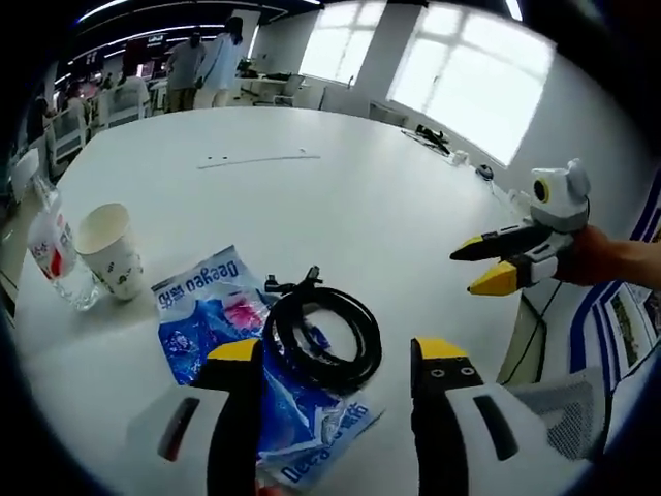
Question: Distance, point (261, 302) to point (409, 182)?
A. 15.3 centimetres
B. 34.4 centimetres
C. 22.9 centimetres
D. 51.5 centimetres
Answer: D

Question: Measured from the camera, is point (392, 417) farther than point (250, 162)?
A. Yes
B. No
Answer: B

Question: is point (217, 148) behind point (409, 182) depth-wise
A. Yes
B. No
Answer: B

Question: how far away is point (261, 302) from the camera in this shot
A. 34.0 centimetres
B. 18.7 centimetres
Answer: B

Question: How far apart, point to point, are point (346, 237) and point (321, 344)?
A. 16.6 centimetres
B. 11.5 centimetres
Answer: A

Question: In this photo, does point (321, 344) lie less than 36 centimetres from the point the shot was taken from?
A. Yes
B. No
Answer: A

Question: Estimate the distance from the camera to point (346, 237).
A. 44.6 centimetres
B. 31.2 centimetres
Answer: B

Question: Tell me how far it is between point (217, 148) and point (392, 417).
A. 110.3 centimetres
B. 56.1 centimetres
C. 14.5 centimetres
D. 28.5 centimetres
Answer: B

